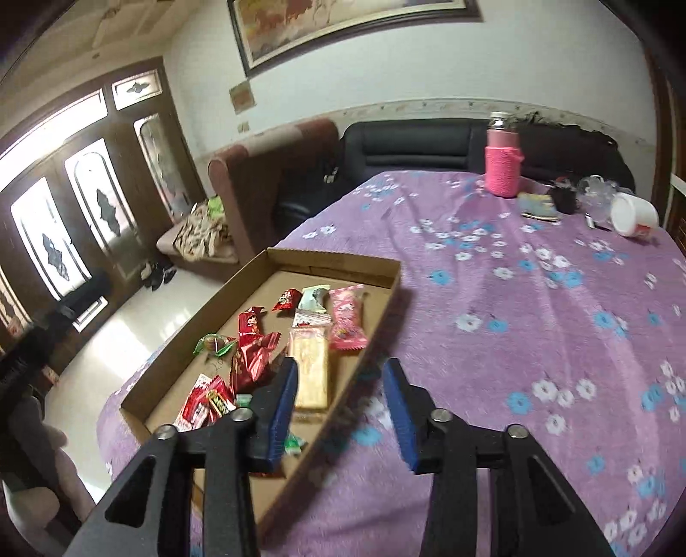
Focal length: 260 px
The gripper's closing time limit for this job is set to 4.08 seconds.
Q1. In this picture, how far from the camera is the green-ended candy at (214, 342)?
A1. approx. 26.9 cm

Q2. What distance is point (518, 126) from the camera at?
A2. approx. 96.6 cm

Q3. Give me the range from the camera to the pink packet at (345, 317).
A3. approx. 25.9 cm

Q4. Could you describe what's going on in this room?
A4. A two-fingered gripper is held over a cloth-covered surface, close to an open box of wrapped snacks. Several items, including a tipped-over white mug, sit toward the far side. Behind them are dark seating, a framed picture on the wall and doors with decorative glass panels.

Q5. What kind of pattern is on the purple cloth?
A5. White and blue flowers

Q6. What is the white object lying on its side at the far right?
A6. Mug

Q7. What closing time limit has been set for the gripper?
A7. The gripper's closing time limit is 4.08 seconds.

